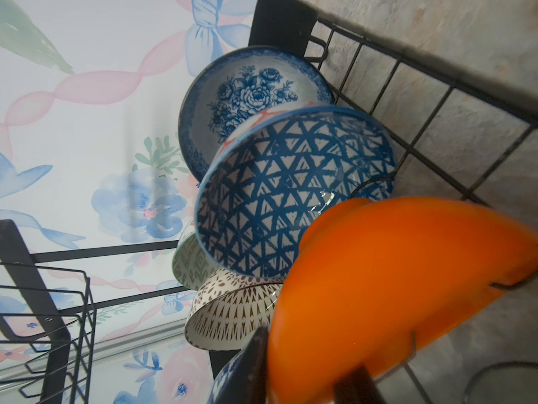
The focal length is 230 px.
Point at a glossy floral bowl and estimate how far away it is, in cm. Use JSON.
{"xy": [256, 78], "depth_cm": 18.5}
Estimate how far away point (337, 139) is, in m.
0.15
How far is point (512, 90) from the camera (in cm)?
10.7
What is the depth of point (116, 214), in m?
0.39
